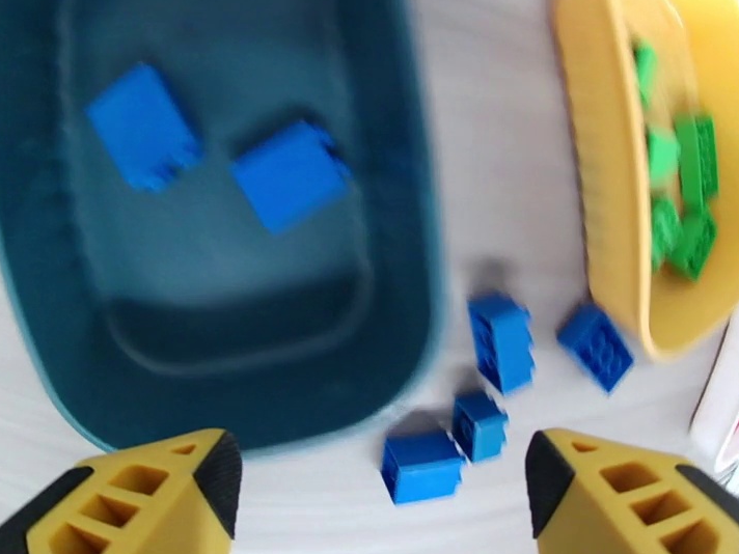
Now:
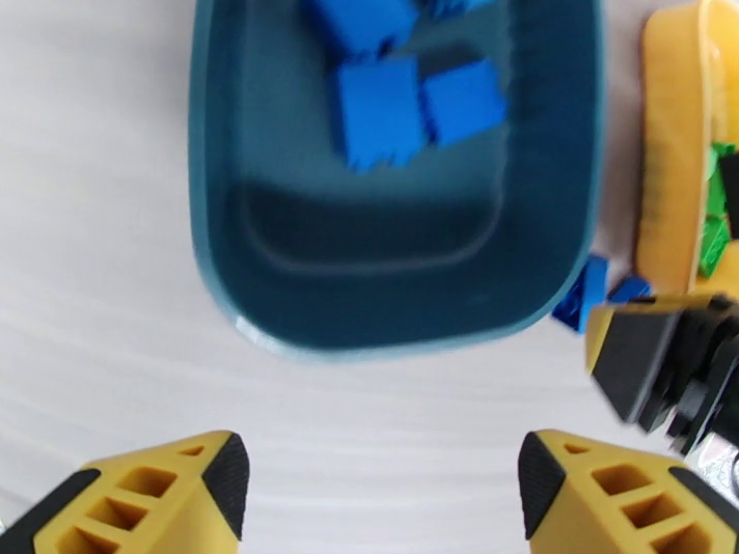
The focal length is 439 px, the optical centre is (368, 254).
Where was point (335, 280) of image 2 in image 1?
[207, 377]
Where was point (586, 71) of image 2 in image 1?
[404, 112]
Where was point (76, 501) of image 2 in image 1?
on the gripper
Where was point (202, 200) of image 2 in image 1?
[38, 356]
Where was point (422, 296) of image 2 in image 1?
[280, 391]
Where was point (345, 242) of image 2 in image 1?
[210, 340]
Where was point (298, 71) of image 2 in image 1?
[125, 191]
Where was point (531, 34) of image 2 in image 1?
[362, 70]
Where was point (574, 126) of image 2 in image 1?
[406, 184]
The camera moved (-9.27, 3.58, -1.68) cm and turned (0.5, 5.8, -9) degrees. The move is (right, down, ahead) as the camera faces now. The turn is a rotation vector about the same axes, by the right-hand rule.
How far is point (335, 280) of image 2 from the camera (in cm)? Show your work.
Match in image 1: (207, 377)
Lens distortion: too large to triangulate
Depth: about 20.6 cm
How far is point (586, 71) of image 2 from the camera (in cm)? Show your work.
Match in image 1: (404, 112)
Lens distortion: too large to triangulate
Depth: about 16.4 cm
